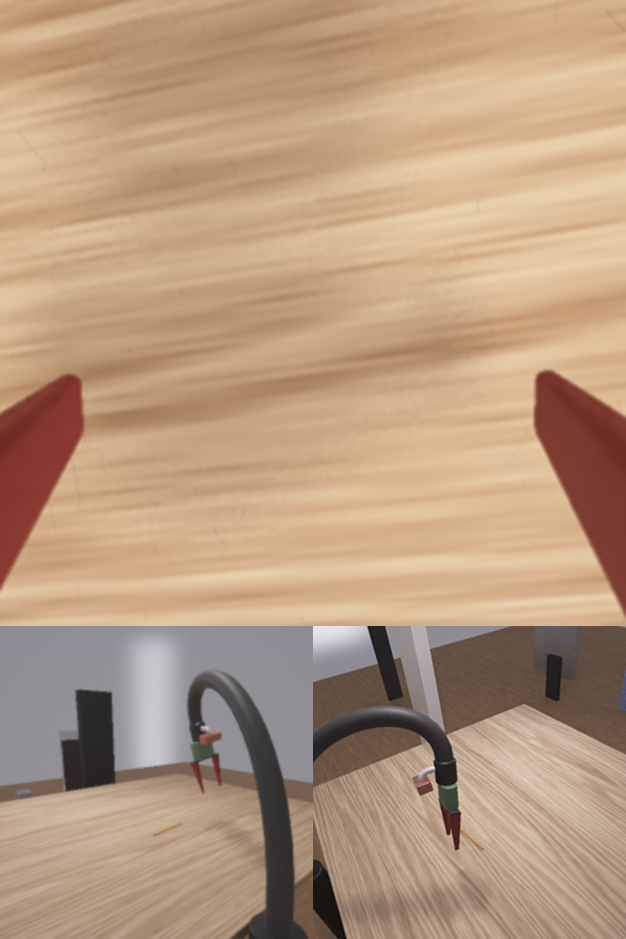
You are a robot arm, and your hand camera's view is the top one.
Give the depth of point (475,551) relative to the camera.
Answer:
It's 305mm away.
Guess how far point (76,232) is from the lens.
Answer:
That's 324mm.
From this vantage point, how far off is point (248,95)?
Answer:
About 307mm from the camera.
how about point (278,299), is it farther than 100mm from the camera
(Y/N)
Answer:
Y.
